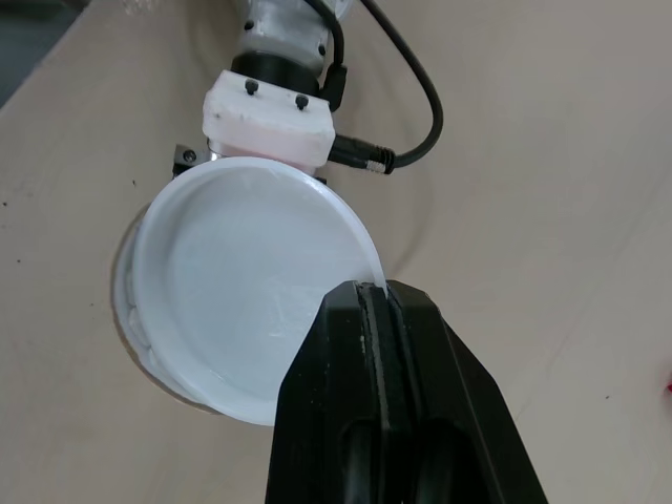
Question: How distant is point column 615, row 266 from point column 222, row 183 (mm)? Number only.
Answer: 367

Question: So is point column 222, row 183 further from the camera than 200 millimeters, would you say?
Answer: nope

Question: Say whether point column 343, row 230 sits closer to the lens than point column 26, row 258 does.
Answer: yep

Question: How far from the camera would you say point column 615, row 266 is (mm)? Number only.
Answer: 352

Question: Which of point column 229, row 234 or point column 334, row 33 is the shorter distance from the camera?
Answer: point column 229, row 234

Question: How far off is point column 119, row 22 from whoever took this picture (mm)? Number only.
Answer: 237

